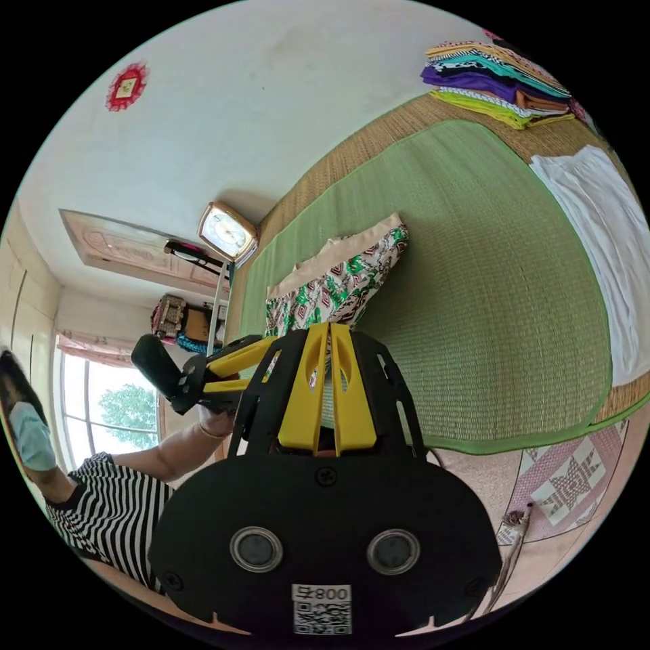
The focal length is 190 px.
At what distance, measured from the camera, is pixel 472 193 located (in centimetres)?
26.1

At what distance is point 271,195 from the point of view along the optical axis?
0.950 m

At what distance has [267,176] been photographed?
819mm

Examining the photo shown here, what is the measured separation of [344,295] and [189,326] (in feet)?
9.134

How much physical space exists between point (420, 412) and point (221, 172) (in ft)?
4.378

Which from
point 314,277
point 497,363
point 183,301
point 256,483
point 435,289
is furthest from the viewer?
point 183,301

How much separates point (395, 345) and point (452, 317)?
120 mm

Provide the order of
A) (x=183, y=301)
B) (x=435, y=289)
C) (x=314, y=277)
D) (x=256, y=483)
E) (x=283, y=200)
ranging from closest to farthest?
(x=256, y=483)
(x=435, y=289)
(x=314, y=277)
(x=283, y=200)
(x=183, y=301)

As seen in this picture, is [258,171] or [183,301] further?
[183,301]

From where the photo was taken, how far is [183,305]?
222.5 cm

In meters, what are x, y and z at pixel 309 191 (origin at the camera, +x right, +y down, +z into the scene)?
(-0.085, -0.639, 0.746)

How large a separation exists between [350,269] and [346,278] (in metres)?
0.029

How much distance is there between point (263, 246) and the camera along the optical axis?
101.0 centimetres

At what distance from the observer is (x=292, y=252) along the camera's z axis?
73.6 centimetres

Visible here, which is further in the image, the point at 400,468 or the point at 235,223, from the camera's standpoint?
the point at 235,223

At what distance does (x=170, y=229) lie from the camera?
1070 millimetres

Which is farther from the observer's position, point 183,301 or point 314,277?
point 183,301

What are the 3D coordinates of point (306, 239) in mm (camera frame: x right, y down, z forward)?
(-80, -343, 677)

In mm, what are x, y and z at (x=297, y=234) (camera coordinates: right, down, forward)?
(-124, -396, 734)

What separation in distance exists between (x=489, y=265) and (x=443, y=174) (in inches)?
10.21

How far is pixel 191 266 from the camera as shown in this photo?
1681 millimetres

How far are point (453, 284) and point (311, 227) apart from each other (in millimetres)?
564

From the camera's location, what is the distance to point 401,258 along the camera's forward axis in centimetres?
37.6
